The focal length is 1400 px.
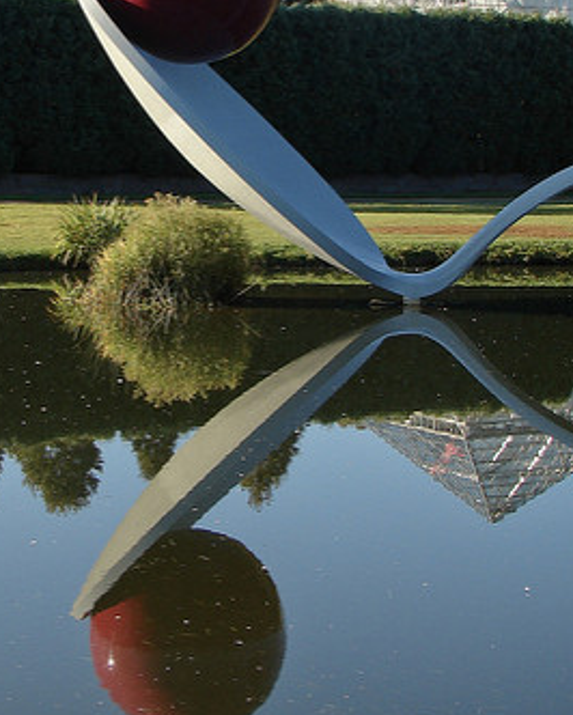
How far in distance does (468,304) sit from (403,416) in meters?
4.91

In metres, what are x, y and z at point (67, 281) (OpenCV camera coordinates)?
(-2.07, -0.72, 13.13)

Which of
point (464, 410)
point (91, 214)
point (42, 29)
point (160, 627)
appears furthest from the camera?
point (42, 29)

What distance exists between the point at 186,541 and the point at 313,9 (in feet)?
78.2

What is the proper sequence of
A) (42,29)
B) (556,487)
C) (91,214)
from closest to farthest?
(556,487) < (91,214) < (42,29)

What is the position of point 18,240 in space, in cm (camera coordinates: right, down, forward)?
(-301, -132, 1556)

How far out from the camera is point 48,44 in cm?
2524

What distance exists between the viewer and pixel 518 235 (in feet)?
58.2

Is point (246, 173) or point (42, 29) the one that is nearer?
point (246, 173)

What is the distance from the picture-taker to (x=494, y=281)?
1386 cm

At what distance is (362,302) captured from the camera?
11903mm

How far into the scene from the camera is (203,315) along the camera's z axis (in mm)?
11031

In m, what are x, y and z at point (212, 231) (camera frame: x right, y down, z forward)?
(-0.61, -1.04, 11.46)

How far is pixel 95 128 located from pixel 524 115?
920cm

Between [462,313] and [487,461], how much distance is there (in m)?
5.12

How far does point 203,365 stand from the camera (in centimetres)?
865

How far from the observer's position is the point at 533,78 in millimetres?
29129

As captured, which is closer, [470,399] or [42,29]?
[470,399]

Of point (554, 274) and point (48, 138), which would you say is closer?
point (554, 274)

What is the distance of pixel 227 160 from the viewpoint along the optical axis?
9.78m

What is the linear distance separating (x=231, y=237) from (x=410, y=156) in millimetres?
17280

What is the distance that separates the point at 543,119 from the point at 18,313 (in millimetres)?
20497

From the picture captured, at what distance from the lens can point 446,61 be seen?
28512mm
